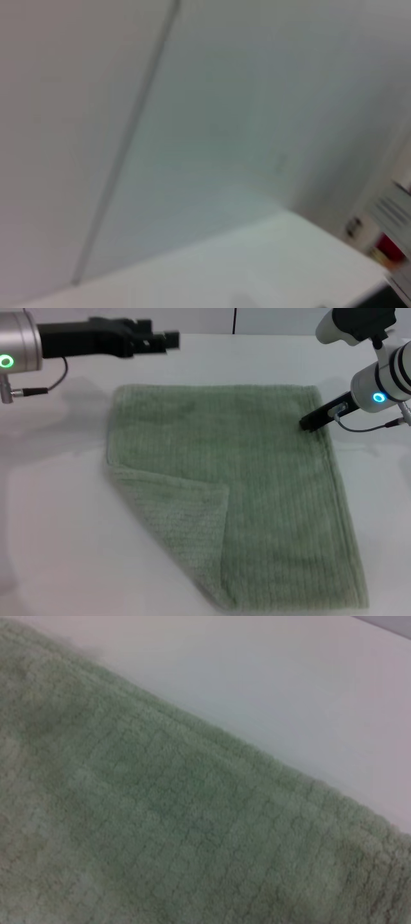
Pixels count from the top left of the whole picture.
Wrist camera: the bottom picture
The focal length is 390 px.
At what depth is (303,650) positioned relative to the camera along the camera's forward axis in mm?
270

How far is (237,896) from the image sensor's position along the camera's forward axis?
0.618ft

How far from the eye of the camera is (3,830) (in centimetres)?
21.3

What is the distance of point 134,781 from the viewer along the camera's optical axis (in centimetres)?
22.2

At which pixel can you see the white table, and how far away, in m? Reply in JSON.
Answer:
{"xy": [258, 686], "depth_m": 0.256}

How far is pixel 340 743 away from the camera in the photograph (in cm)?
23.1

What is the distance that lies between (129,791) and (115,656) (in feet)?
0.367

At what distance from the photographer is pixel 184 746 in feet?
0.757

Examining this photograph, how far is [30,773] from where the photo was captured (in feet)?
0.749

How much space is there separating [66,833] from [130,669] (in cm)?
12.1

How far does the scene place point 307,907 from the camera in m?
0.185

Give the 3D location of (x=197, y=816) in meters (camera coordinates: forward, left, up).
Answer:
(0.209, 0.007, -0.025)

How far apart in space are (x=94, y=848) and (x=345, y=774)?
0.144 m

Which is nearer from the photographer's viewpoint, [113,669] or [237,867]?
[237,867]

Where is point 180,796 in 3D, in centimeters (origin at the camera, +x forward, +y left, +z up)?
(21.6, 1.7, -1.4)

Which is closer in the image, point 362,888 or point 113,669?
point 362,888

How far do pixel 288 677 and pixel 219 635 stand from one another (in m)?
0.063
